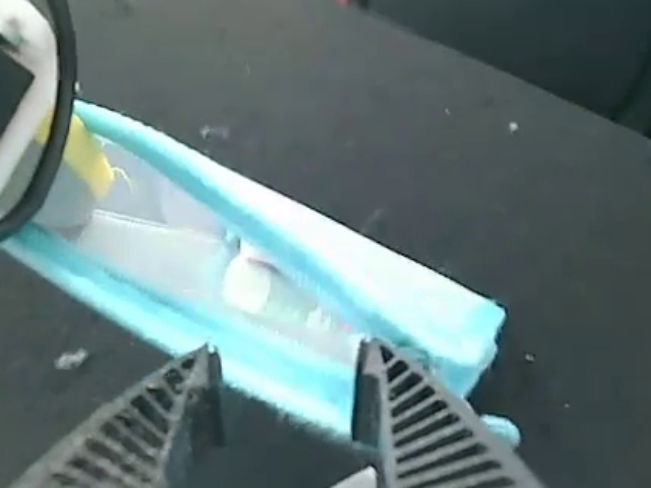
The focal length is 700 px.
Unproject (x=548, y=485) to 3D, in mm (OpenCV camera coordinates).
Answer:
(83, 90, 267)

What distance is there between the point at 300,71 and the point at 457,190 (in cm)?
13.2

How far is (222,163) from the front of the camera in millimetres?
372

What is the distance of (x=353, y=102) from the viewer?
418mm

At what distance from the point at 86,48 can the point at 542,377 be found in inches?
12.99

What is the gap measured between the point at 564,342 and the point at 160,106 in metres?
0.25

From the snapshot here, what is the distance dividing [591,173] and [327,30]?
195 millimetres

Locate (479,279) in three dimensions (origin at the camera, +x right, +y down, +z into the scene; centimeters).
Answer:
(7.2, 1.7, 33.2)

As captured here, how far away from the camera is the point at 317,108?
41.1 centimetres

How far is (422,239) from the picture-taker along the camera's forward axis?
346 millimetres

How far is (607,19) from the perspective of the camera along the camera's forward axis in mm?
652

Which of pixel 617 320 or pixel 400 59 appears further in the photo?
pixel 400 59

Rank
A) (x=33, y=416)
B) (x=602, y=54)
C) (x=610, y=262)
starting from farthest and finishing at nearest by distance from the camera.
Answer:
(x=602, y=54)
(x=610, y=262)
(x=33, y=416)

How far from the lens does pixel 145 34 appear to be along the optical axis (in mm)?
450

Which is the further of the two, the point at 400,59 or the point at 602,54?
the point at 602,54

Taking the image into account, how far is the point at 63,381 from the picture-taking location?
0.902ft

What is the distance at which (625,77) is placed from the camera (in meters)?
0.68

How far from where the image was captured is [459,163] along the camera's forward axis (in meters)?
0.39

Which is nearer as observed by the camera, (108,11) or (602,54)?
(108,11)

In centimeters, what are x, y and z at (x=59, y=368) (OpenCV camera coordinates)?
(-10.8, 5.1, 27.8)

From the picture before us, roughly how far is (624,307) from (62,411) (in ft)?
0.81

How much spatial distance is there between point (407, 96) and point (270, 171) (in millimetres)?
108

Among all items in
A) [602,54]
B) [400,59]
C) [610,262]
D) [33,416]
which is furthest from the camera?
[602,54]
